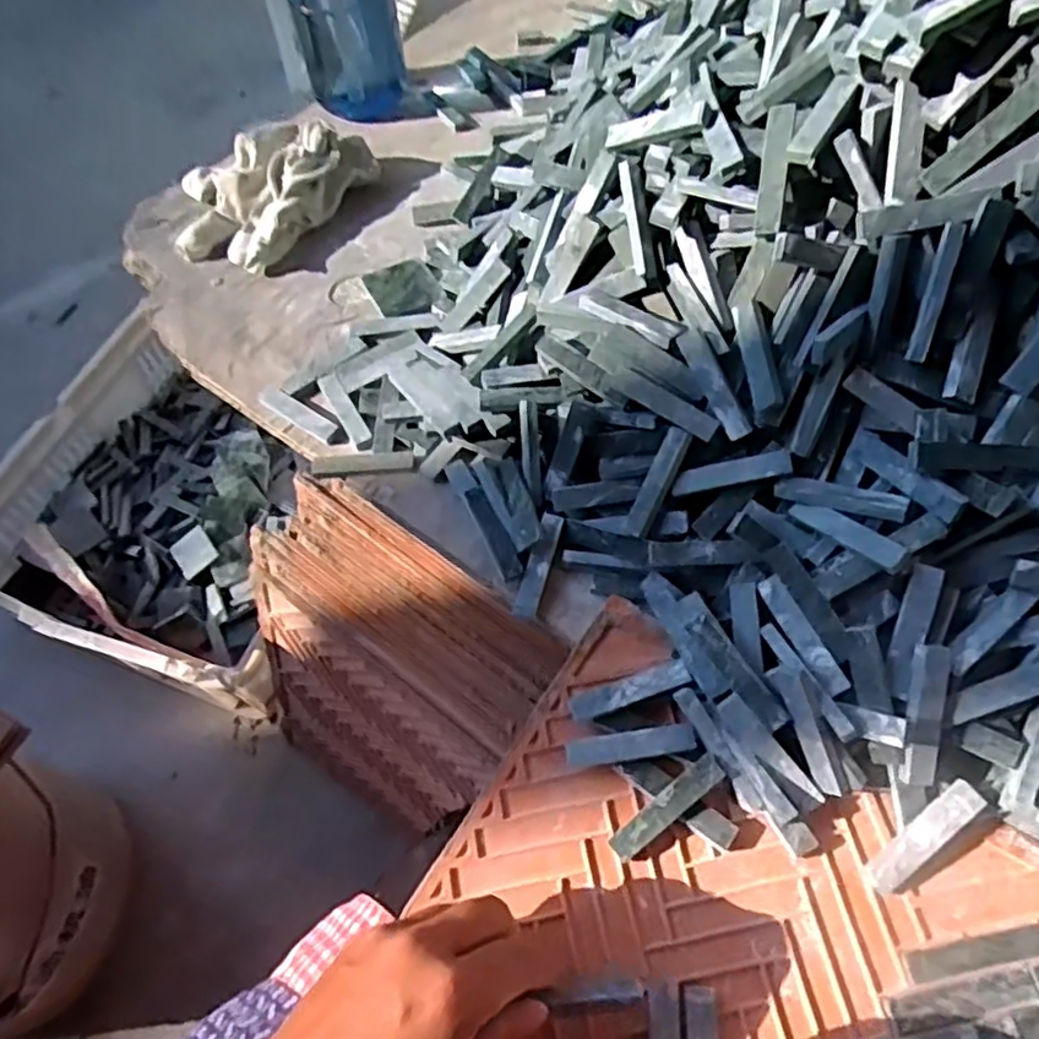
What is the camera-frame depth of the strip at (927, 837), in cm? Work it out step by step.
Opposite edges: (872, 887), (974, 789)
Real size parallel to the image plane: about 6.4 cm
Size in pixels = sqrt((974 - 872)^2 + (887 - 789)^2) = 141 px
Focal length: about 760 px
Depth = focal length * real size / size in pixels = 760 * 6.4 / 141 = 34.5 cm
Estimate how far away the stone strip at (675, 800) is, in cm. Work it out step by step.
Opposite edges: (615, 854), (717, 762)
Real size parallel to the image plane: about 6.4 cm
Size in pixels = sqrt((717 - 615)^2 + (854 - 762)^2) = 137 px
Depth = focal length * real size / size in pixels = 760 * 6.4 / 137 = 35.5 cm
